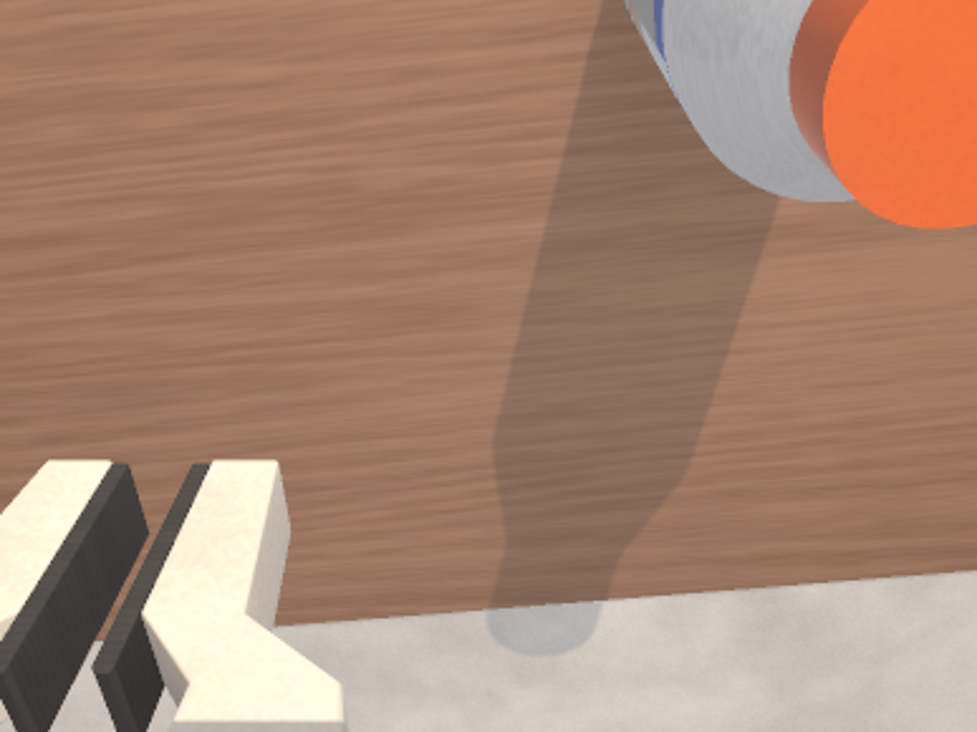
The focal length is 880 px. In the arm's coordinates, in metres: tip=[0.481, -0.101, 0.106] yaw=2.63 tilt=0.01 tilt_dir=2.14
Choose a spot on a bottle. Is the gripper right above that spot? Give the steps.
Bottle: at (882, 39)
Spot straight below the gripper: (341, 155)
Offset right in the image ≈ 0.075 m
Offset up in the image ≈ 0.048 m
Image right, in the arm's axes = (cos(yaw), sin(yaw)) = (cos(2.63), sin(2.63)) = (-0.872, 0.490)
Image up, in the arm's axes = (-sin(yaw), cos(yaw)) = (-0.490, -0.872)
Move = offset right * image right + offset up * image up = 0.075 * (-0.872, 0.490) + 0.048 * (-0.490, -0.872) = (-0.089, -0.005) m
New position = tip + move = (0.481, -0.101) + (-0.089, -0.005) = (0.392, -0.106) m
Length of the move = sqrt((-0.089)^2 + (-0.005)^2) = 0.089 m
Lined up (within 0.02 m)? 0.089 >= 0.02, so no
